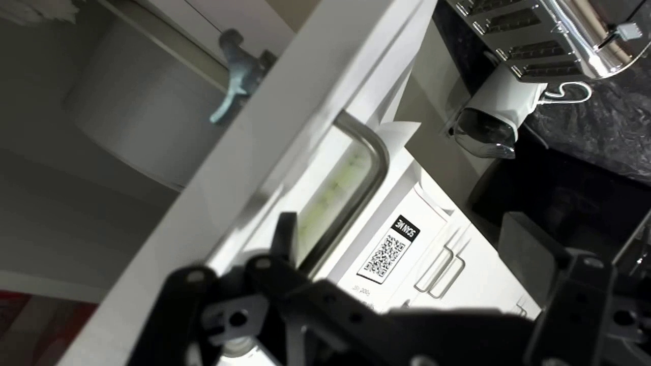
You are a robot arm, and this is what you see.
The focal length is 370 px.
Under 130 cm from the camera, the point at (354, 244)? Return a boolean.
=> true
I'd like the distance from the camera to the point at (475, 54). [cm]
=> The camera is 107.8 cm from the point at (475, 54).
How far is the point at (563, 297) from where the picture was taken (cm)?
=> Estimated at 9.2 cm.
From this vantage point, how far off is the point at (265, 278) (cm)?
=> 10.8 cm from the camera.
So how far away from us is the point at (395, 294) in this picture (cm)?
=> Close to 71.9 cm.
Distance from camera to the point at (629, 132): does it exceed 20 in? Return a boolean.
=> true
